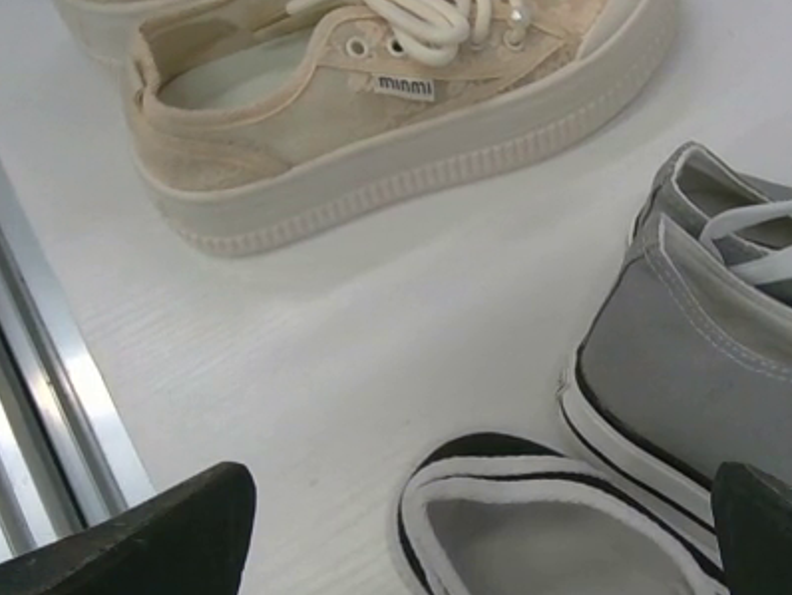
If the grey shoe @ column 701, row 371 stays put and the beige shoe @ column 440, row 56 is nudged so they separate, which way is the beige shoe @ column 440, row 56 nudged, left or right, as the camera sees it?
left

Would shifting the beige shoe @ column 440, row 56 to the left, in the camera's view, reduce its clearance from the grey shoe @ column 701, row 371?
no

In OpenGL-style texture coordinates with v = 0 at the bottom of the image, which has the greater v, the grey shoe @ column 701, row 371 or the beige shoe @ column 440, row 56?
the beige shoe

